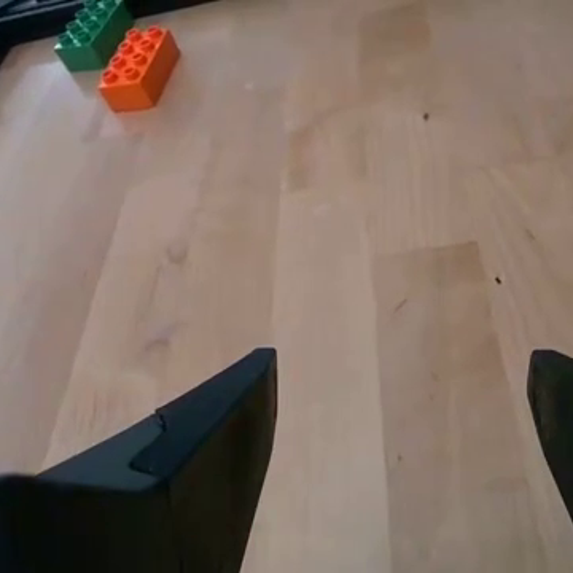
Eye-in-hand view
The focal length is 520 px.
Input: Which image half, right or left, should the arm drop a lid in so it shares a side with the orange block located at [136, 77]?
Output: Left
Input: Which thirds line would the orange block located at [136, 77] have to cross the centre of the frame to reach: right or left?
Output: Right
